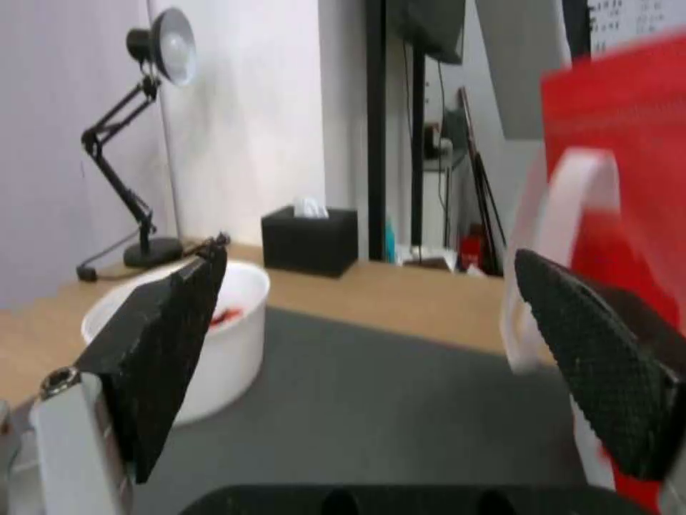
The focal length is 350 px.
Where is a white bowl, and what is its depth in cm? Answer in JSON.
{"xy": [229, 362], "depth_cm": 42.1}
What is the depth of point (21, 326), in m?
0.67
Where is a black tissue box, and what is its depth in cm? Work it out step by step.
Location: (311, 245)
Edge pixels: (262, 238), (357, 244)
Span in pixels = √((357 - 262)² + (244 - 238)²) = 95 px
Physical span ≈ 22.7 cm
Distance from the camera = focal length · physical span / span in pixels = 350 · 22.7 / 95 = 83.6 cm
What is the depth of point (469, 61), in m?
2.71
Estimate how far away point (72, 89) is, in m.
1.08
